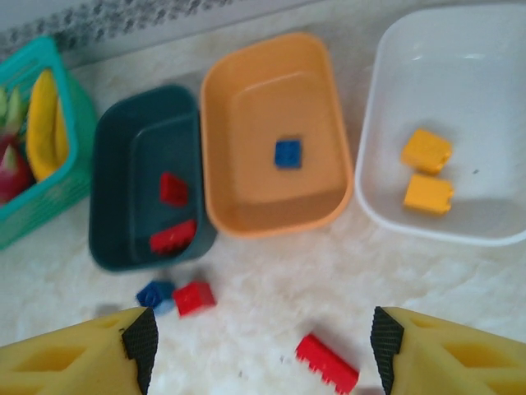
What is the separation between the fingertips and the orange tub at (263, 99)? 39.8 centimeters.
What is the separation between the fingertips and the white tub at (444, 74)? 40.4 centimeters.
